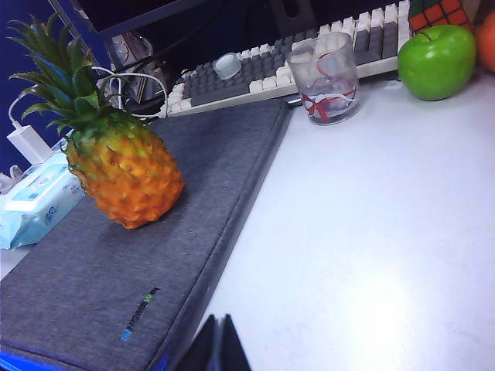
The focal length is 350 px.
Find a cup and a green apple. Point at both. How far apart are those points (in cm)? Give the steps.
Cup: pixel (325, 77), depth ≈ 41.7 cm
Green apple: pixel (435, 61), depth ≈ 37.3 cm
Offset across the image ≈ 10.7 cm
Depth offset = 41.7 - 37.3 = 4.4 cm
Straight-line distance = √(offset across the image² + depth offset²) = √(10.7² + 4.4²) = 11.6 cm
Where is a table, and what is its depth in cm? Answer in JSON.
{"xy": [371, 256], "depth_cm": 28.8}
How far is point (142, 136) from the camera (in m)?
0.369
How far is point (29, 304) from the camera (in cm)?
36.4
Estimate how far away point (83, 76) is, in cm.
33.2
